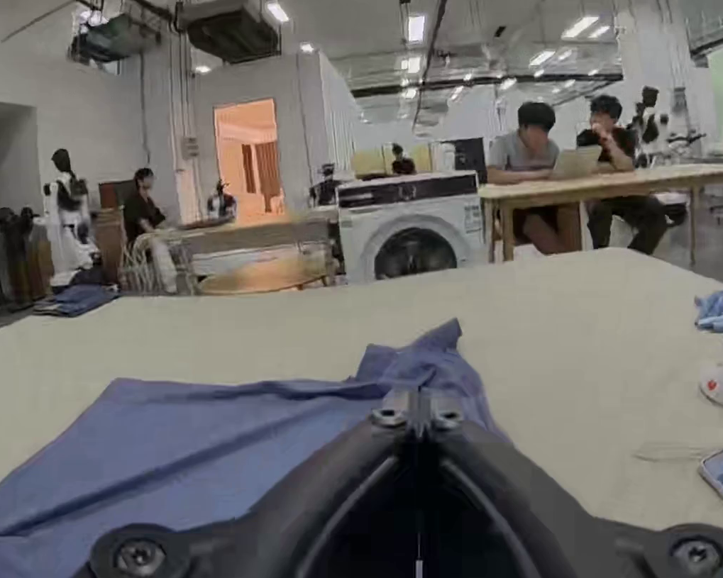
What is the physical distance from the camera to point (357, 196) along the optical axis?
1605 millimetres

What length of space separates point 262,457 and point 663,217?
2.62 meters

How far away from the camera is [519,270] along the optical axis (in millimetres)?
1078

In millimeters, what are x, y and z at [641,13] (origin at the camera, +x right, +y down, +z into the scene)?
(4501, -4333, 4340)

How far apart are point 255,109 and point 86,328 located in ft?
21.09

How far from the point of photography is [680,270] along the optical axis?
31.26 inches

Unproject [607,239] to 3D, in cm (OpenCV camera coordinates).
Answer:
(150.4, -26.1, 215.1)

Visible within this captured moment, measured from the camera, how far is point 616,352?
54.2 centimetres

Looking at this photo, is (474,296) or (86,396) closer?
(86,396)

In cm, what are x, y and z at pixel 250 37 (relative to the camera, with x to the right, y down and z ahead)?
(-179.4, -366.9, 513.3)

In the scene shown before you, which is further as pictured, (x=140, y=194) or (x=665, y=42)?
(x=665, y=42)

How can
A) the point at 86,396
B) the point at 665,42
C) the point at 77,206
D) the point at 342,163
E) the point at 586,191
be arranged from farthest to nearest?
the point at 342,163
the point at 665,42
the point at 77,206
the point at 586,191
the point at 86,396

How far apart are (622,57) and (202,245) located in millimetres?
7158

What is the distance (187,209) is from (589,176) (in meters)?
5.98

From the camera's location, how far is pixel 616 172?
2024mm

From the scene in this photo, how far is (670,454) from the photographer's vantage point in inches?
12.35

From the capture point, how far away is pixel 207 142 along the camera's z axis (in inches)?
250.91

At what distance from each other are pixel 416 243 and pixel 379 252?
156 mm

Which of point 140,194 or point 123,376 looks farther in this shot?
point 140,194

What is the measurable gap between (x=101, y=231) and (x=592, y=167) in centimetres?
511.6

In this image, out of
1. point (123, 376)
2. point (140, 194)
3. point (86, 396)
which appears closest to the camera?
point (86, 396)

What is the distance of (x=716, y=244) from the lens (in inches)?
101.49

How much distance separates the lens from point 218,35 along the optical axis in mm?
4891
